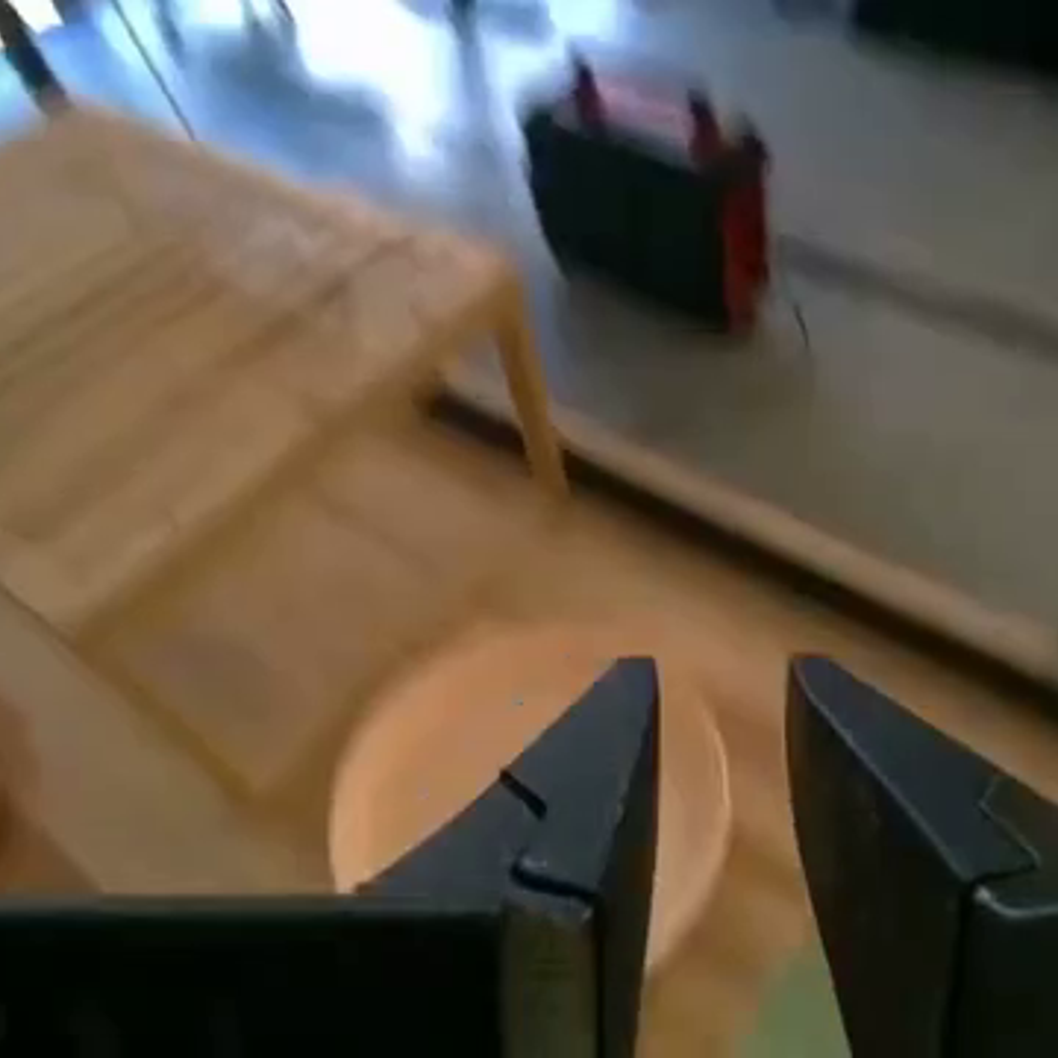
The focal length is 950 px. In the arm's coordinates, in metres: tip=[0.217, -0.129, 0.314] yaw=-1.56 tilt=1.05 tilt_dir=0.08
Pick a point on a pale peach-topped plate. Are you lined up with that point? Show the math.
Pale peach-topped plate: at (471, 706)
Spot straight below the gripper: below the picture
Error right in the picture ≈ -0.137 m
Error up in the picture ≈ 0.187 m
Picture right, in the arm's axes = (cos(yaw), sin(yaw)) = (cos(-1.56), sin(-1.56)) = (0.011, -1.000)
Picture up, in the arm's axes = (-sin(yaw), cos(yaw)) = (1.000, 0.011)
Move = error right * picture right + error up * picture up = -0.137 * (0.011, -1.000) + 0.187 * (1.000, 0.011) = (0.185, 0.139) m
Target = tip + move = (0.217, -0.129) + (0.185, 0.139) = (0.402, 0.010) m
Length of the move = sqrt(0.185^2 + 0.139^2) = 0.231 m
Lined up (within 0.02 m)? 0.231 >= 0.02, so no
